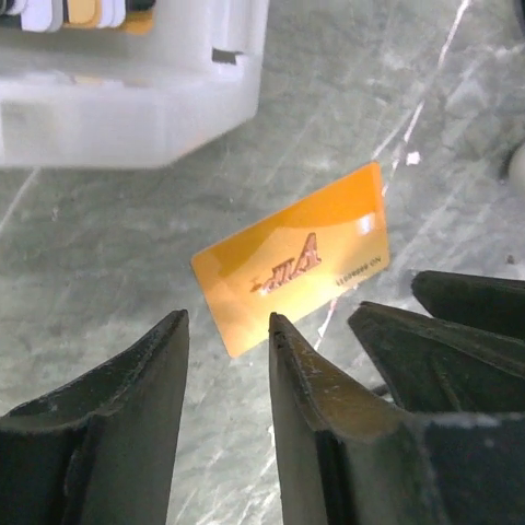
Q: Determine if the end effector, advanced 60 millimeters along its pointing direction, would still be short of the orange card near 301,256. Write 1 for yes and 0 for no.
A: 0
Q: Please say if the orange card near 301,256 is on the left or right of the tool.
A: My answer: right.
